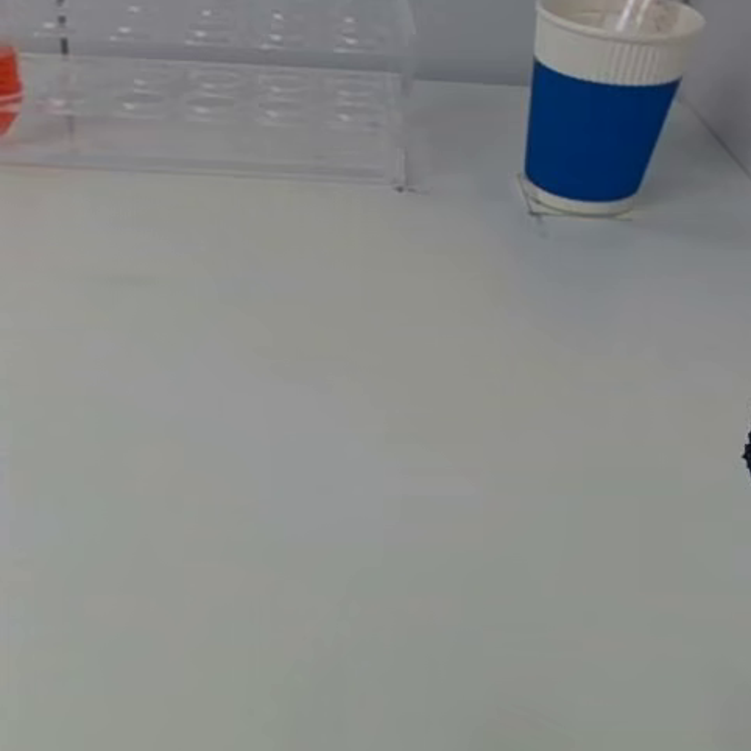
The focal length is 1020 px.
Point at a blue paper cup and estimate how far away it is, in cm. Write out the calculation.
Pixel: (605, 74)
Opposite edges: (603, 214), (619, 34)
Span in pixels = √((619 − 603)² + (214 − 34)²) = 181 px
Physical span ≈ 8.7 cm
Distance from the camera = focal length × physical span ÷ span in pixels = 1020 × 8.7 ÷ 181 = 49.0 cm
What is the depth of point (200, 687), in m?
0.266
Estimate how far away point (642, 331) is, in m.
0.419
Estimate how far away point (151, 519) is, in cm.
31.6
